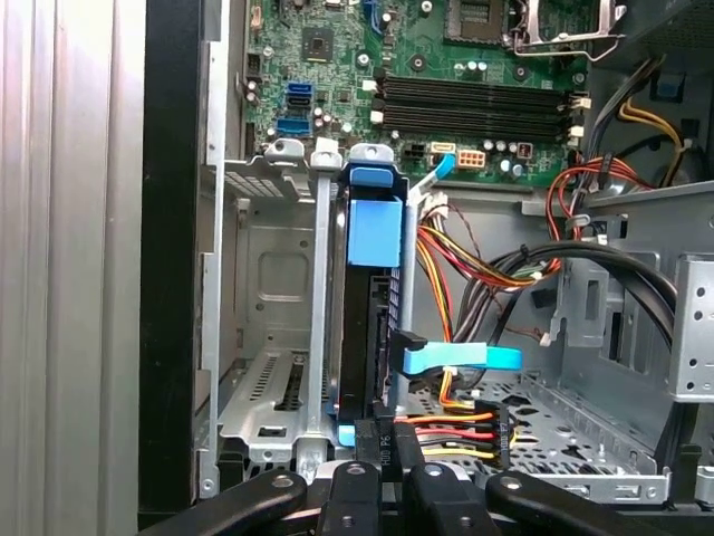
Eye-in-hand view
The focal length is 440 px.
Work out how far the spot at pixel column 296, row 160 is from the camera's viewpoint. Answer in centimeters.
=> about 18.0 cm
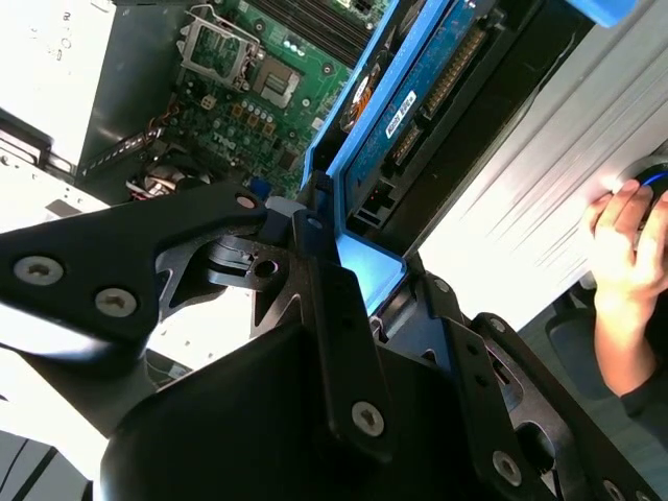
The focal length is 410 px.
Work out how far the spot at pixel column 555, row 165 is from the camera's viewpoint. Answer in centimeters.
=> about 44.5 cm
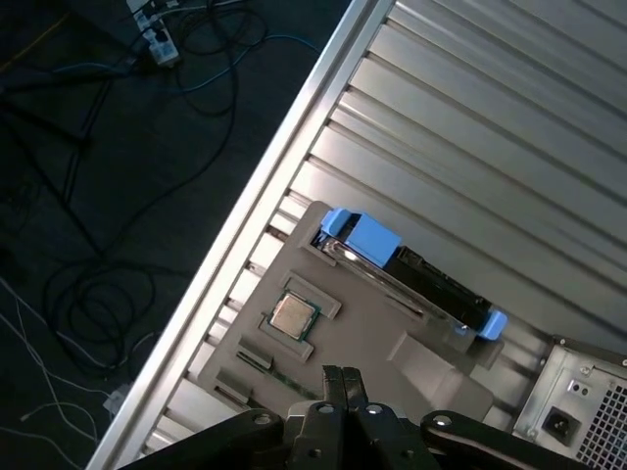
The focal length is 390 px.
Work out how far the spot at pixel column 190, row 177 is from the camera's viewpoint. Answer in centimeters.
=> about 118.5 cm
